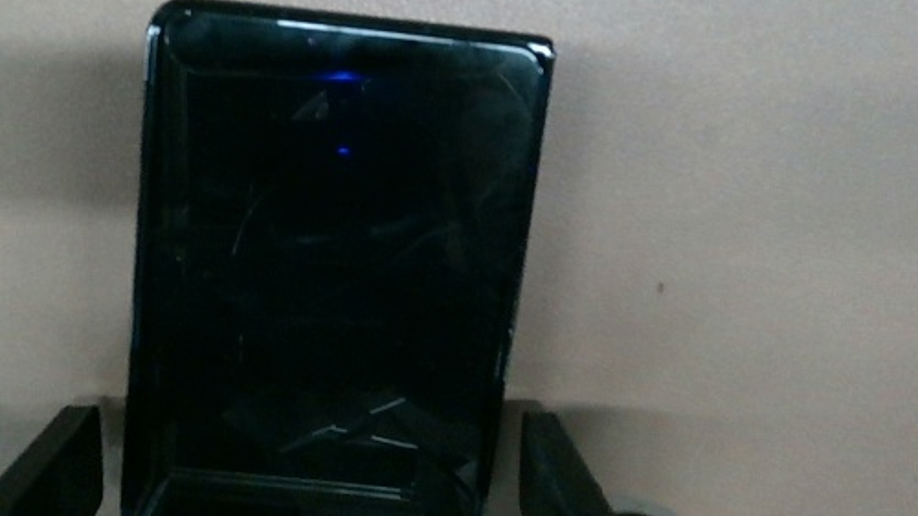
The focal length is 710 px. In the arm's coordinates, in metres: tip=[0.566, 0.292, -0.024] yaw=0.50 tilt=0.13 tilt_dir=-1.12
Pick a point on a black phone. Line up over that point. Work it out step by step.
Black phone: at (338, 166)
Where the gripper would land: (313, 425)
Error right in the image ≈ 0.007 m
Error up in the image ≈ 0.068 m
Image right, in the arm's axes = (cos(yaw), sin(yaw)) = (cos(0.50), sin(0.50)) = (0.878, 0.479)
Image up, in the arm's axes = (-sin(yaw), cos(yaw)) = (-0.479, 0.878)
Move = error right * image right + error up * image up = 0.007 * (0.878, 0.479) + 0.068 * (-0.479, 0.878) = (-0.026, 0.063) m
Target = tip + move = (0.566, 0.292) + (-0.026, 0.063) = (0.540, 0.355) m
Distance to move = sqrt((-0.026)^2 + 0.063^2) = 0.068 m
Lined up before moving (within 0.02 m)? 0.068 >= 0.02, so no
